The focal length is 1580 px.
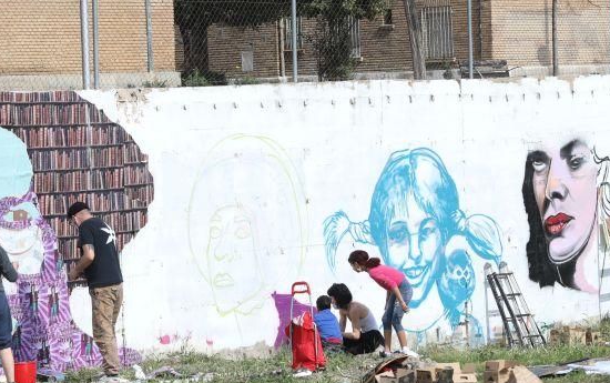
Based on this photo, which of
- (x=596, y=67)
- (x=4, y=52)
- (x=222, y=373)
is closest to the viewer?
(x=222, y=373)

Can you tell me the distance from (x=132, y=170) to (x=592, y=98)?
311 inches

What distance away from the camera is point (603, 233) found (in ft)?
71.3

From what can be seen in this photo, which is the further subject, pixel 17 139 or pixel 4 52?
pixel 4 52

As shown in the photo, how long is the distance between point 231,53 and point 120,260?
1122 centimetres

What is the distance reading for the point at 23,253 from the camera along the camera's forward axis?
15.5 metres

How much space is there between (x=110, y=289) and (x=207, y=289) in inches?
65.6

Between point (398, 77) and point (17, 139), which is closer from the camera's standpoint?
point (17, 139)

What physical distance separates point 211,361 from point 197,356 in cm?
33

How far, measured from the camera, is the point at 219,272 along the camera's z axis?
17.1m

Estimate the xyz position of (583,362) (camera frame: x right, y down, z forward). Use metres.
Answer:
(2.83, 1.73, 16.13)

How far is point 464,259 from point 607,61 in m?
19.0

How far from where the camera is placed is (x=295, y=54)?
20042 mm

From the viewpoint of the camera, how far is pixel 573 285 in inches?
839

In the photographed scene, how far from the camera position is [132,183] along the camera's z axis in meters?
16.4

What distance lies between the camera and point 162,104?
16633 mm

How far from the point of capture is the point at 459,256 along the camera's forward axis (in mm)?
19741

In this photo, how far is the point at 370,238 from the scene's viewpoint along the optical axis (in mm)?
18654

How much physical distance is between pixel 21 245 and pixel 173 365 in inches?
77.4

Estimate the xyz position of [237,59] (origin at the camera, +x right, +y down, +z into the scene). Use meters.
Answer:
(-1.10, -2.17, 25.80)

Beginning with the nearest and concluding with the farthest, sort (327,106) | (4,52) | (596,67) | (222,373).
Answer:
(222,373), (327,106), (4,52), (596,67)

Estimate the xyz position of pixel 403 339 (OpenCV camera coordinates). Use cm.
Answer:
(108, 161, 1737)

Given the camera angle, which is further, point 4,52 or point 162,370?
point 4,52
